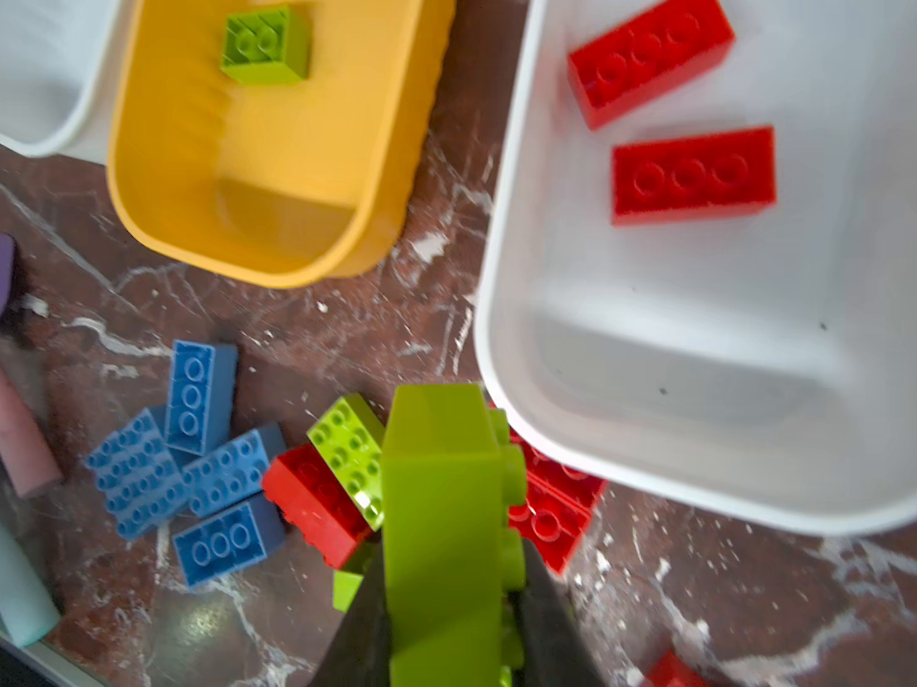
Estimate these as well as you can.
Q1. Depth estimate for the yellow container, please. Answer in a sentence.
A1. That's 274 mm.

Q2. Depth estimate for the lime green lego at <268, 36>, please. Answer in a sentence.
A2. That's 252 mm.

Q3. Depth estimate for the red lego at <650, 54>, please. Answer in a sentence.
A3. That's 191 mm.

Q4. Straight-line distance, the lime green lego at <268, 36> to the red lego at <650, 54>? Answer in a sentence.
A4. I'd say 213 mm.

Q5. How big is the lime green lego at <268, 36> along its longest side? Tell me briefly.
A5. Looks like 55 mm.

